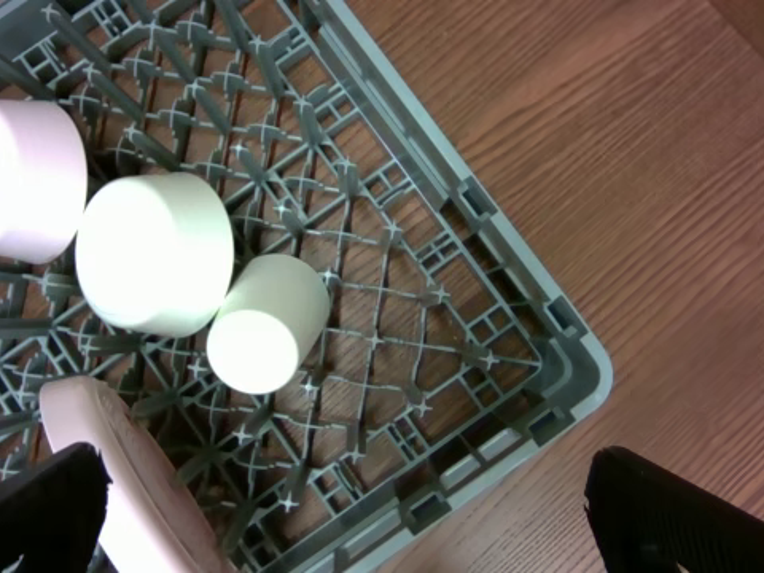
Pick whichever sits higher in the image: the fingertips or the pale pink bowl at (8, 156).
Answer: the pale pink bowl at (8, 156)
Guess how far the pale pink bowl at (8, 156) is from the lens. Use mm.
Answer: 324
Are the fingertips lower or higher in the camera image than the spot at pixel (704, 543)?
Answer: higher
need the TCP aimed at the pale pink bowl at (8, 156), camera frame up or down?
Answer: up
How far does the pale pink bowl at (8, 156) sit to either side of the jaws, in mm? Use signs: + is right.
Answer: -215
